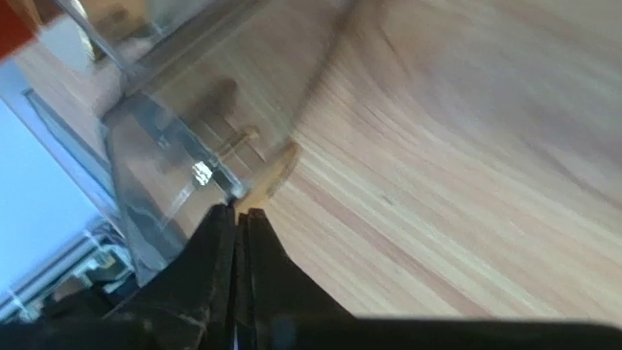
Q: What is the true 3D distance from point column 512, row 311 to point column 370, row 96? Roughly is fine. Say it as you would aloud.
A: three inches
Q: What is the true 3D distance from point column 370, row 313 to point column 609, row 191? Roughly is fine. Say it as you would aloud.
A: seven inches
Q: What is the true 3D distance from point column 616, row 204 to point column 294, row 161? Roughly is fine. Say it as you would aloud.
A: five inches
Q: Of the two, point column 294, row 161 and point column 616, row 204, which one is farther back?
A: point column 294, row 161
